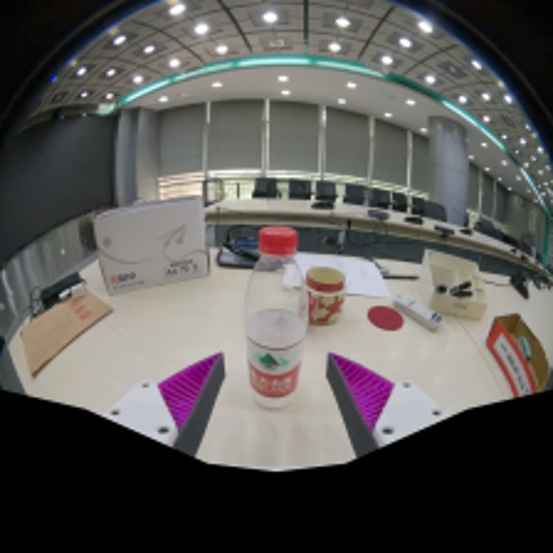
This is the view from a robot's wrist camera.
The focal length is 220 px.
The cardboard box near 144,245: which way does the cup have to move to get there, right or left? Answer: left
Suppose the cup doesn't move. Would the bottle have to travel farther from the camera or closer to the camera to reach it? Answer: farther
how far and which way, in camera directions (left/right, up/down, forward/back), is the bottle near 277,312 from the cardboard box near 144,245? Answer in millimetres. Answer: right: 337, down: 107, back: 285
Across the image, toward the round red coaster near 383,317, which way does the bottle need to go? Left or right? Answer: right
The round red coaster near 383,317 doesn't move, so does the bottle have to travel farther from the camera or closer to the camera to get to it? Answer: farther
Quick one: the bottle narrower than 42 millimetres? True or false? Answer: false
